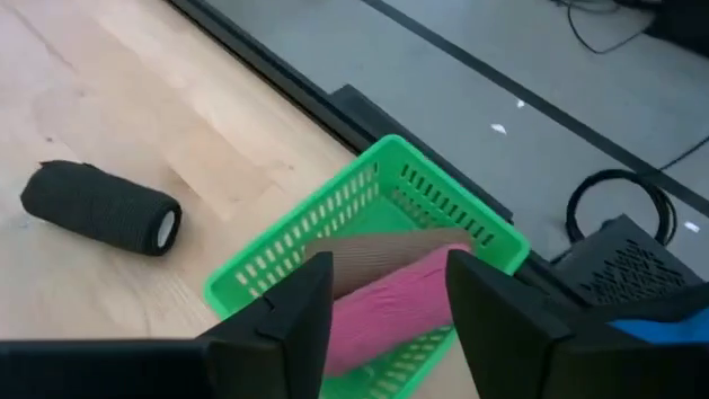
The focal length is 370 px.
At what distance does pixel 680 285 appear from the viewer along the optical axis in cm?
52.2

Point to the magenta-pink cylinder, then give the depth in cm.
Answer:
[388,311], 18.6 cm

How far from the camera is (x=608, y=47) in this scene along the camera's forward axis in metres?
1.645

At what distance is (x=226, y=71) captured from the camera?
0.335 meters

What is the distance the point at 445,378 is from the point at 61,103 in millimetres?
376

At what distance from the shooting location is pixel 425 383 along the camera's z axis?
21.9 cm

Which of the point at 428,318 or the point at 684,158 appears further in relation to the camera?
the point at 684,158

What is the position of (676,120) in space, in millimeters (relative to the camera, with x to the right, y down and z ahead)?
(1292, -319, 1451)

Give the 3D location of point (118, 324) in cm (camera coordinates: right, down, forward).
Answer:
(-15.0, 7.9, 22.9)

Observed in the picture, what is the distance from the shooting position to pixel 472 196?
21.0 centimetres

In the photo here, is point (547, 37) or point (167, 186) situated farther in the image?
point (547, 37)

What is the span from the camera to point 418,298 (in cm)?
18.2

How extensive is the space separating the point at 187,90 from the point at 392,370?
0.284 metres

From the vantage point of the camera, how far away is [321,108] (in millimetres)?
298

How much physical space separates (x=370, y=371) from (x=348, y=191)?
0.362 ft

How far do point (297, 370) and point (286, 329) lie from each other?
0.034ft

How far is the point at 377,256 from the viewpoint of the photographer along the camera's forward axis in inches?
8.53

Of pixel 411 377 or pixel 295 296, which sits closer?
pixel 295 296

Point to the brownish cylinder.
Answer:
[369, 256]
